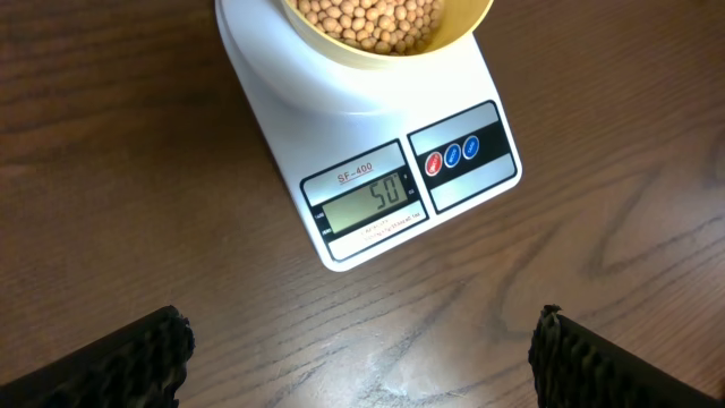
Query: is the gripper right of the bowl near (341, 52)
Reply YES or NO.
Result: YES
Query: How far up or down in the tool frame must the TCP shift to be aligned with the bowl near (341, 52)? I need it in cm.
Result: up: 6.1 cm
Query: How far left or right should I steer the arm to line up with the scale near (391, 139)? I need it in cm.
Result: right: 1.6 cm
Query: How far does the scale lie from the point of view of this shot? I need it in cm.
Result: approx. 22.8 cm
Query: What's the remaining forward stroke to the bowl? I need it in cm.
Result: approx. 11.0 cm
